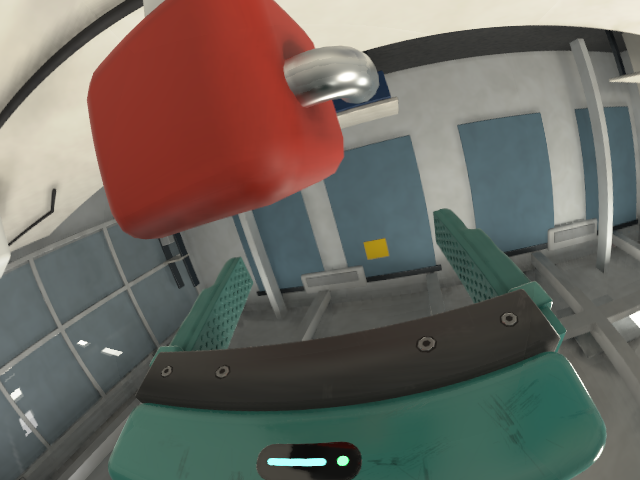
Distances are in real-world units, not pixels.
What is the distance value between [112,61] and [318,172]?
0.052 m

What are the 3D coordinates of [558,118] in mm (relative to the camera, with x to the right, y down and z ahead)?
(3565, -1816, 2730)

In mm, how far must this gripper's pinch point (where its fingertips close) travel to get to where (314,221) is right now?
4242

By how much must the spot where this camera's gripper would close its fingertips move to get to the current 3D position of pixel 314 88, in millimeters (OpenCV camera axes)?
(-11, -30, -112)

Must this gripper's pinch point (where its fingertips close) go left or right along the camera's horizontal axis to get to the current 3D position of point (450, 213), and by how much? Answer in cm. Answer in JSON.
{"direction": "right", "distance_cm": 5.7}

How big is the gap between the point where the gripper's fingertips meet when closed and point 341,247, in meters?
4.263

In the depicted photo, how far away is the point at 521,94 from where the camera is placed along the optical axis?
111.37 inches

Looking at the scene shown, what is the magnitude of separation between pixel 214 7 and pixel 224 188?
0.100 feet

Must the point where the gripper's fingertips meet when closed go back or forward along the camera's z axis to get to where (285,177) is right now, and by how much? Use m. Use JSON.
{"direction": "back", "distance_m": 0.111}

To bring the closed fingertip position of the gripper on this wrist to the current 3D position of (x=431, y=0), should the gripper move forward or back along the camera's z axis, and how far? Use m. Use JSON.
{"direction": "forward", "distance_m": 0.224}

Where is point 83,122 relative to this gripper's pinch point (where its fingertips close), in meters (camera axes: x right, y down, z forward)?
(-0.556, -0.277, 0.275)

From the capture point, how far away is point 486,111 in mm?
3099

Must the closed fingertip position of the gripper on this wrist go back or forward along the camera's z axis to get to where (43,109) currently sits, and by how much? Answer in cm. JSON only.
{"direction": "forward", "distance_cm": 12.9}

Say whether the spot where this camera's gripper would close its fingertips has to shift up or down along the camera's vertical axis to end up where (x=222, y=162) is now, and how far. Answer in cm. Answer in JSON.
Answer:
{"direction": "up", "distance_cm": 1.7}

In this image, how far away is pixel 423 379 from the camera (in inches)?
1.84

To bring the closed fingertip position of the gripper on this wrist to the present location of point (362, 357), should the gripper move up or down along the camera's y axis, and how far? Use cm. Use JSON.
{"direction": "down", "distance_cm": 2.1}

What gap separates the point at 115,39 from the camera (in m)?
0.248

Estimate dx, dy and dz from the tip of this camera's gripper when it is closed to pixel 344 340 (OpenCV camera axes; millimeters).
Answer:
(-4, 19, -89)

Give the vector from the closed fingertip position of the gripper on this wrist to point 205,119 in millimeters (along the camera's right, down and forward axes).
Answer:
(-27, -23, -117)

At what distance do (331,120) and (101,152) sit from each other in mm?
54
